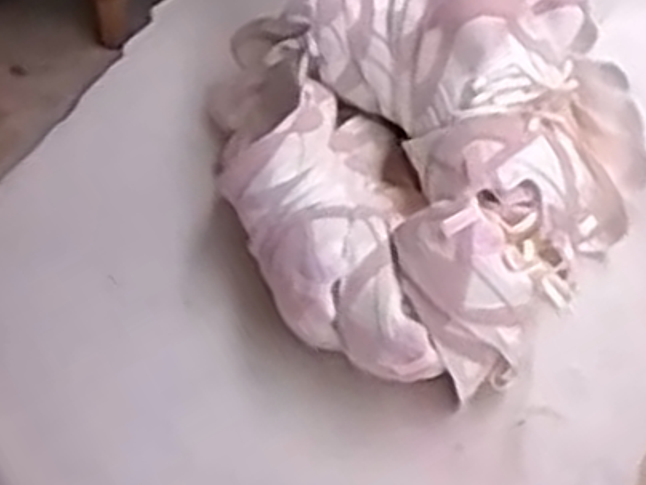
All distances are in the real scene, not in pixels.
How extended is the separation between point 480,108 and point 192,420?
0.422 m

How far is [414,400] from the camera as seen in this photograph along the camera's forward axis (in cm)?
122.9

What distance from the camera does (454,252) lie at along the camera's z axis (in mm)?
1081

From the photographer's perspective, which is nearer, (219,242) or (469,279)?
(469,279)

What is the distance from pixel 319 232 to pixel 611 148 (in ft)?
1.401

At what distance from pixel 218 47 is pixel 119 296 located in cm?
39.2

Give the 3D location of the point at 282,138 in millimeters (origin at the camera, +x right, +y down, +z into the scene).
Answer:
(-42, -106, 1221)

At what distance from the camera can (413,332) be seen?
3.664ft

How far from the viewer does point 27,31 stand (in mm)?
1658

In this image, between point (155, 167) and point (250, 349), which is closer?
point (250, 349)

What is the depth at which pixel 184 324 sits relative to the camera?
4.161 feet

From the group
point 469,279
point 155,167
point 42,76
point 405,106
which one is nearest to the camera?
point 469,279

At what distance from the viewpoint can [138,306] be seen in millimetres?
1273

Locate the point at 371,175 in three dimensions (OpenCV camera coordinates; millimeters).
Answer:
(51, -71, 1285)

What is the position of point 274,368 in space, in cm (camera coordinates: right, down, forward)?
(-5.1, 13.3, 125.1)

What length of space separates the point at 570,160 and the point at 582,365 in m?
0.226

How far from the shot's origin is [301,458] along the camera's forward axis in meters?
1.164

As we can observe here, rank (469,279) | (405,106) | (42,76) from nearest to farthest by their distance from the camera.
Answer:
(469,279), (405,106), (42,76)

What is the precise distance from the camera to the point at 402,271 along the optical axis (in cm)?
112.2

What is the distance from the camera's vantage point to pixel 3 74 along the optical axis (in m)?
1.563

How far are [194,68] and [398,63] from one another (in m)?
0.341

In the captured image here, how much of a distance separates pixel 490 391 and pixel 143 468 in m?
0.359

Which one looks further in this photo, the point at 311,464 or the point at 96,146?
the point at 96,146
